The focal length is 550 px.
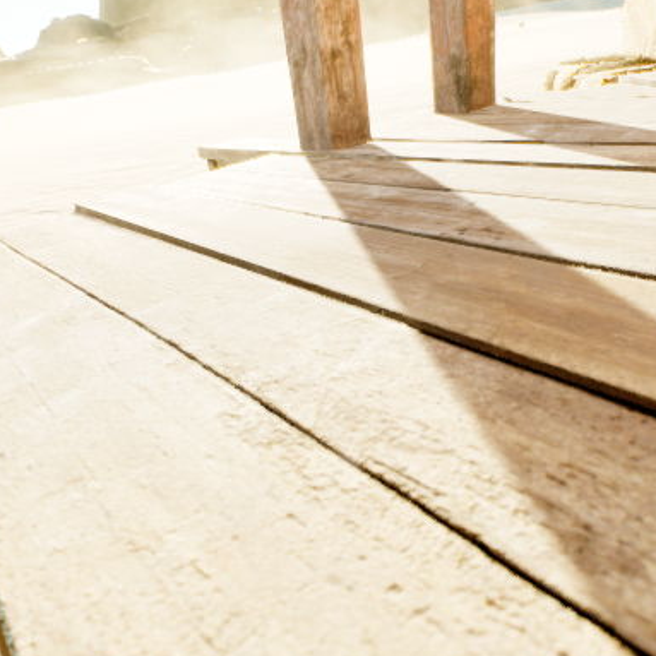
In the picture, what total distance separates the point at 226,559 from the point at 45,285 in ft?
2.56

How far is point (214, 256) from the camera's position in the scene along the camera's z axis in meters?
0.99

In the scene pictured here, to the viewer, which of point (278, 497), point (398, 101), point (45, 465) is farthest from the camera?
point (398, 101)

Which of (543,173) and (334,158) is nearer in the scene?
(543,173)

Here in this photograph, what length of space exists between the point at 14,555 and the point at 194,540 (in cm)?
14

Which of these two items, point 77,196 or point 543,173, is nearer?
point 543,173

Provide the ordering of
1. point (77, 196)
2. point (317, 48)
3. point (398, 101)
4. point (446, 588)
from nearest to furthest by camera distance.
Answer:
point (446, 588) → point (317, 48) → point (77, 196) → point (398, 101)

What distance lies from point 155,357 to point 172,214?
71cm

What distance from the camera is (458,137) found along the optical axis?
1.69 meters

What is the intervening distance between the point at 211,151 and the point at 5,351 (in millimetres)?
1750

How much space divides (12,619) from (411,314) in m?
0.48

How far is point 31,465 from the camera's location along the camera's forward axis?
50cm

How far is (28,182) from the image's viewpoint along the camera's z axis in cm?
545

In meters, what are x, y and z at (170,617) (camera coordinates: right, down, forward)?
(-0.10, 0.18, 0.34)

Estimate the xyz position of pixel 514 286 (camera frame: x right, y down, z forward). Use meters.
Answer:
(0.23, -0.05, 0.70)

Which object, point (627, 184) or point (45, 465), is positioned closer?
point (45, 465)

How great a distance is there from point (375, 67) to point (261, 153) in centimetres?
1768

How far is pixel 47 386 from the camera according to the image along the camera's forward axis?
2.08 feet

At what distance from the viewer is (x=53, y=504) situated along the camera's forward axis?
449mm

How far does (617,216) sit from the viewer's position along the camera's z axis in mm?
870

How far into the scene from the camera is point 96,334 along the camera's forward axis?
29.3 inches

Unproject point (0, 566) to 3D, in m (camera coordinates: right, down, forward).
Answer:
(-0.24, 0.17, 0.40)

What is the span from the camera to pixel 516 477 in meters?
0.41
